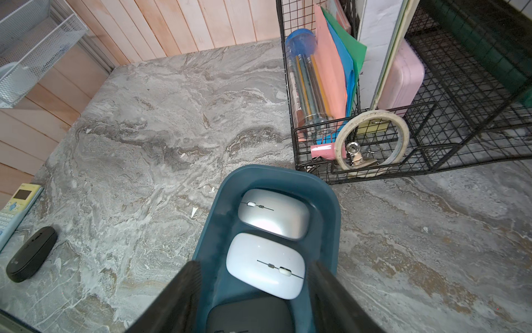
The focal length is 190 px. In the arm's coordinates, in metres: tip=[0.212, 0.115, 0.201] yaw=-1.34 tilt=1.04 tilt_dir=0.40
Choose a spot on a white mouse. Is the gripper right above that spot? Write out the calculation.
White mouse: at (263, 262)
Where the gripper would land: (293, 280)
Gap right in the picture ≈ -0.037 m
Gap up in the picture ≈ 0.019 m
Picture right, in the arm's axes = (cos(yaw), sin(yaw)) = (cos(-1.34), sin(-1.34)) = (0.229, -0.973)
Picture up, in the arm's axes = (-sin(yaw), cos(yaw)) = (0.973, 0.229)
Move = gap right × picture right + gap up × picture up = -0.037 × (0.229, -0.973) + 0.019 × (0.973, 0.229) = (0.010, 0.040) m
New position = tip + move = (0.212, 0.115) + (0.010, 0.040) = (0.222, 0.155) m
Length of the move = √(0.010² + 0.040²) = 0.041 m
Lined up (within 0.02 m)? 0.041 ≥ 0.02, so no
